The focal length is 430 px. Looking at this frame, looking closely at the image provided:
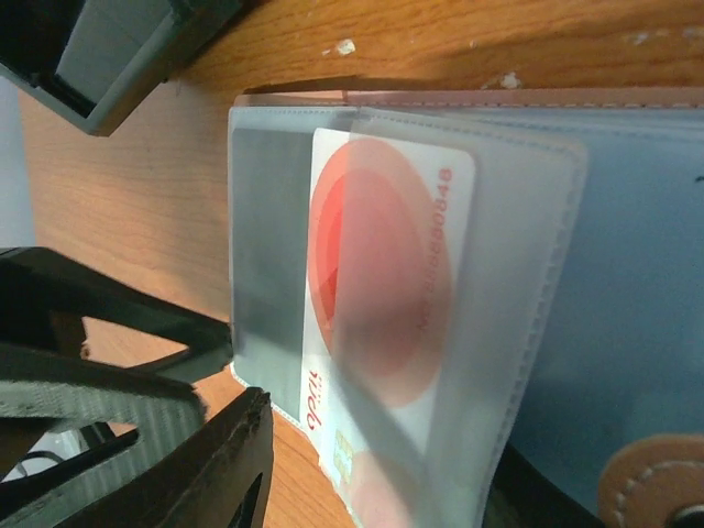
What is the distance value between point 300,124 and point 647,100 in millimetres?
74

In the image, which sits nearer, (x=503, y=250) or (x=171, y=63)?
(x=503, y=250)

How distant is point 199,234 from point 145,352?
0.118 meters

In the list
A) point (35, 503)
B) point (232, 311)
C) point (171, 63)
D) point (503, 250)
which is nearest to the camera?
point (503, 250)

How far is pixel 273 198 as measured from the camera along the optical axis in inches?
4.90

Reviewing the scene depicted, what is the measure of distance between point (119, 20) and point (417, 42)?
0.086m

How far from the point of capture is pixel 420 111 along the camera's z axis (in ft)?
0.275

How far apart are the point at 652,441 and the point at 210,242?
159 millimetres

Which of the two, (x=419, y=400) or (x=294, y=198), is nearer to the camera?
(x=419, y=400)

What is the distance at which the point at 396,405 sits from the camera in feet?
0.278

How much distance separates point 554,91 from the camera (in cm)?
7.6

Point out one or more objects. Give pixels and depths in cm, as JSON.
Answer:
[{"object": "tray", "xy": [111, 56], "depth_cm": 13.4}]

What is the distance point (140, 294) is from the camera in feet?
0.469

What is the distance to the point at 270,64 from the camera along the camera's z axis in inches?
5.30

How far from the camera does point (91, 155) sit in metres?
0.290

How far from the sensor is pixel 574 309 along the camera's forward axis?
7.0 centimetres

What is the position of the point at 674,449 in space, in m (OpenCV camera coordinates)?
(0.048, 0.028, 0.063)

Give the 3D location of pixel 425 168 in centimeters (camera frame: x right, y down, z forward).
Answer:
(1.3, -1.6, 7.5)
